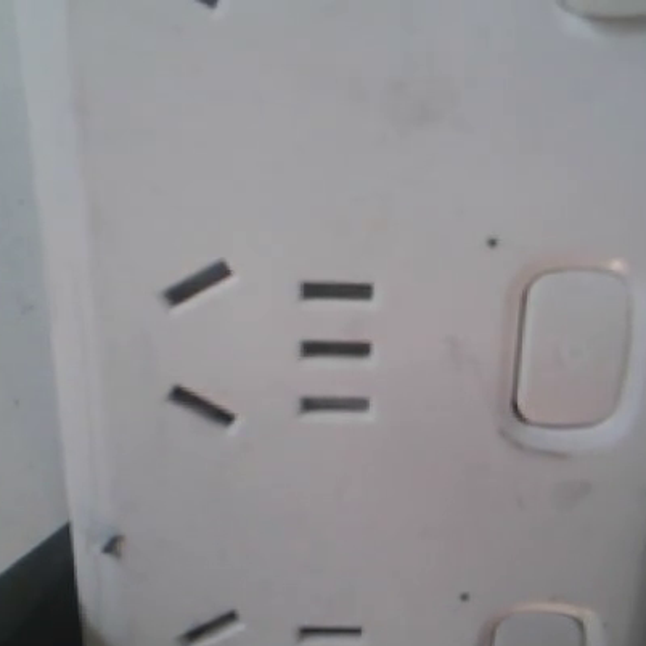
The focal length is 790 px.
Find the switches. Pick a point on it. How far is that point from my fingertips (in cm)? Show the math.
Where the fingertips would meet: pixel (369, 560), depth ≈ 12.0 cm
Switches: pixel (574, 354), depth ≈ 7.7 cm
Forward = object depth - fingertip depth = 7.7 - 12.0 = -4.3 cm
Right of the fingertips ≈ 1.9 cm
Down from the fingertips ≈ -3.1 cm
Distance = √(forward² + right² + down²) = √((-4.3)² + 1.9² + (-3.1)²) = 5.6 cm
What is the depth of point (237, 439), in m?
0.079
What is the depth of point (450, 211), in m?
0.072
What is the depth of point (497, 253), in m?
0.073
